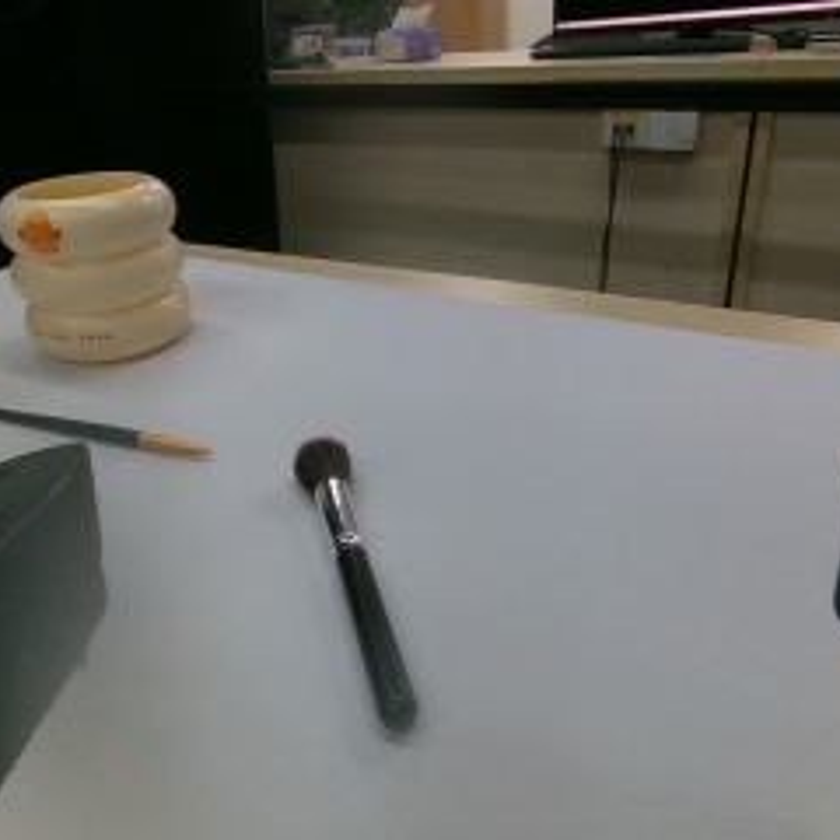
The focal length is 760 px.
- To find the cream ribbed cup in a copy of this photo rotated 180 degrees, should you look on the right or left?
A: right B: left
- A
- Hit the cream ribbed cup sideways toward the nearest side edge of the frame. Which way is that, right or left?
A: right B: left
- B
